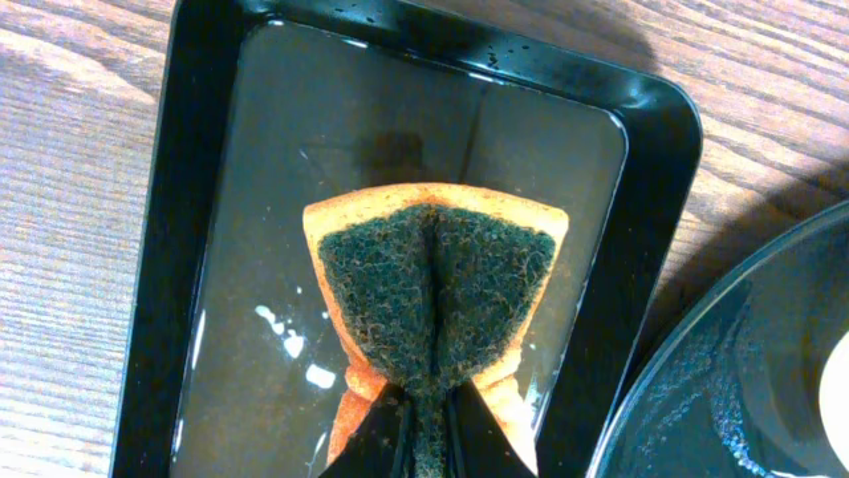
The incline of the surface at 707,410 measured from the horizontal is 2°.
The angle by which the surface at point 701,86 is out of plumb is 90°.
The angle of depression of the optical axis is 78°.
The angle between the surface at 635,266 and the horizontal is 83°.
